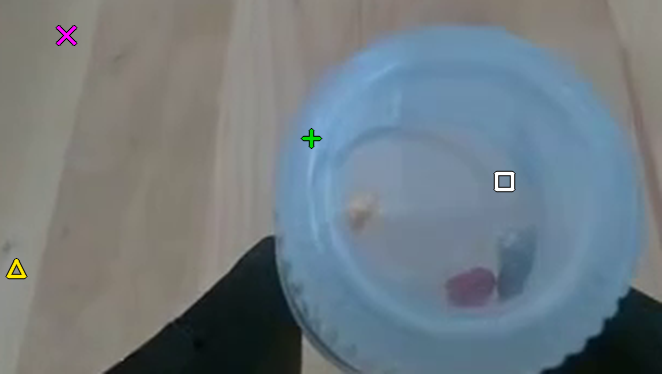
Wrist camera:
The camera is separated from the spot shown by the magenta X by 24.8cm.
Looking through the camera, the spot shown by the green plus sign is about 7.2cm away.
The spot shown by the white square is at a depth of 7.3cm.
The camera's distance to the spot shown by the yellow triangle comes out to 21.1cm.
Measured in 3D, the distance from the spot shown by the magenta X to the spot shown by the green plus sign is 20.4cm.
